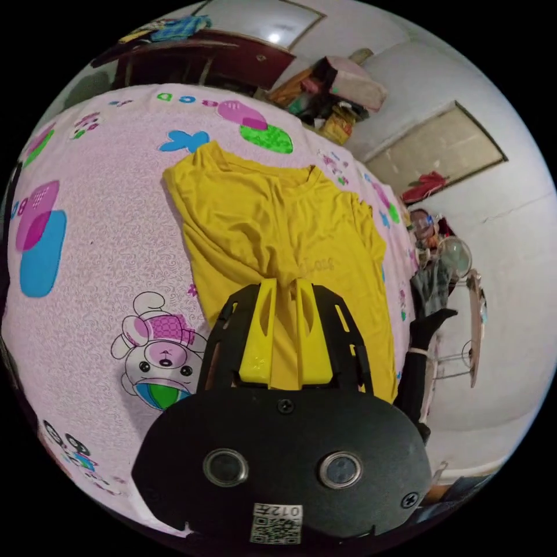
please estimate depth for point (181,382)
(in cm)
13.6 centimeters
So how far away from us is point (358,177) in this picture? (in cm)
46.1 centimeters
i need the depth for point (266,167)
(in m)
0.245 meters
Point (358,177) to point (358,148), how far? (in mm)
1721 millimeters
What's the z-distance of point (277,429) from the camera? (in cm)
4.0 centimeters
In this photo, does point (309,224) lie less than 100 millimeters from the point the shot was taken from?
no
